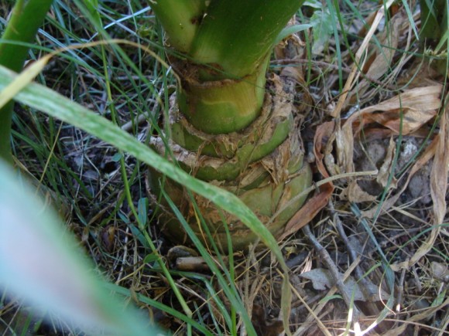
Jaw opening for the dead twig seen at (332, 271)?
Answer: Somewhere near 0.2 inches.
What depth does the camera see the dead twig seen at (332, 271) at?
Answer: About 20.3 inches.
